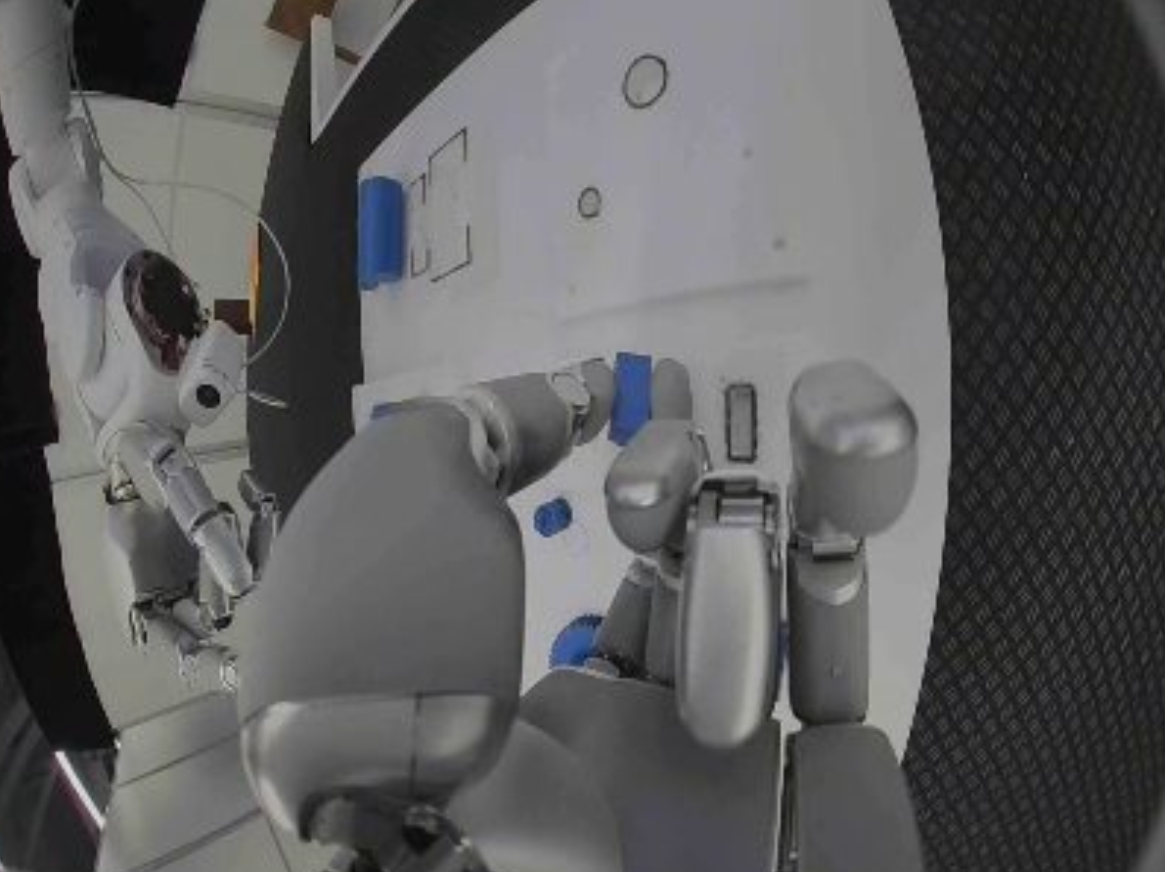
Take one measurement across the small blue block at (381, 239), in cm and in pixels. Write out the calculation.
True size ≈ 6.6 cm
Opposite edges: (381, 177), (381, 283)
Size in the image = 283 - 177 = 106 px
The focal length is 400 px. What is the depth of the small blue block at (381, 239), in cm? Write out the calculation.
Depth = focal length · true size / size in the image = 400 · 6.6 / 106 = 24.9 cm
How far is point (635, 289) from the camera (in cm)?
16.7
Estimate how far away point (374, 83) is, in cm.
31.3
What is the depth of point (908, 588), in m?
0.11
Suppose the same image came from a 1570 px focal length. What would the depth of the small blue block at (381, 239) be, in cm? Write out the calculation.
Depth = focal length · true size / size in the image = 1570 · 6.6 / 106 = 97.8 cm
